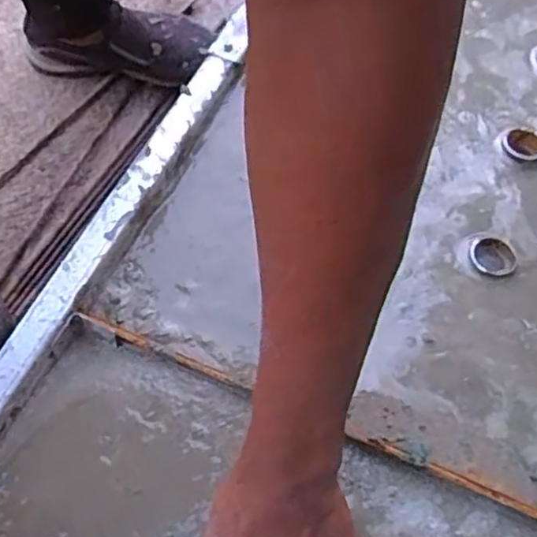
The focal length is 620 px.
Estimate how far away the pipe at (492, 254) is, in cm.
56.1
